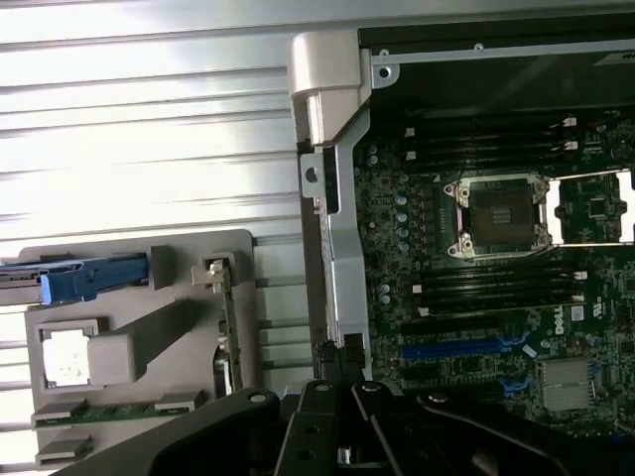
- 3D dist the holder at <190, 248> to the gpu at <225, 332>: 10 centimeters
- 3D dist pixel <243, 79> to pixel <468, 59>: 22 centimeters
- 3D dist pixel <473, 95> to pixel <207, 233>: 26 centimeters
